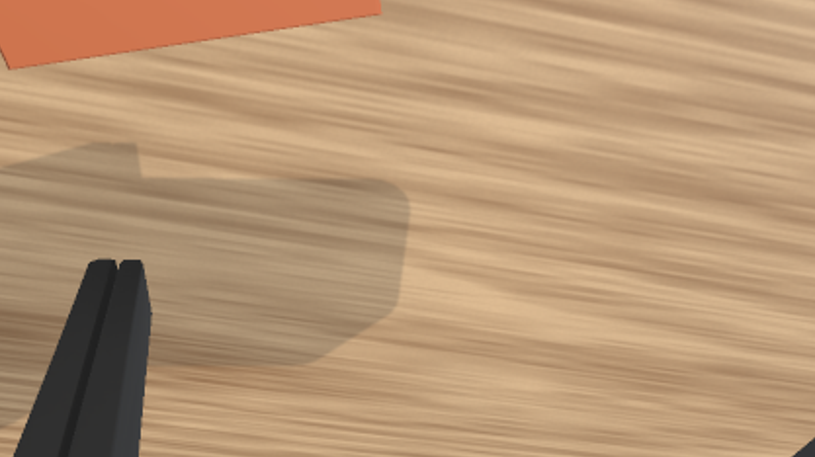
Camera view: the spot at (776, 342) left or right of the gripper?
right
After a 7 cm push forward along its pointing axis, is the end effector still shy of the spot at (776, 342)? Return a boolean.
False
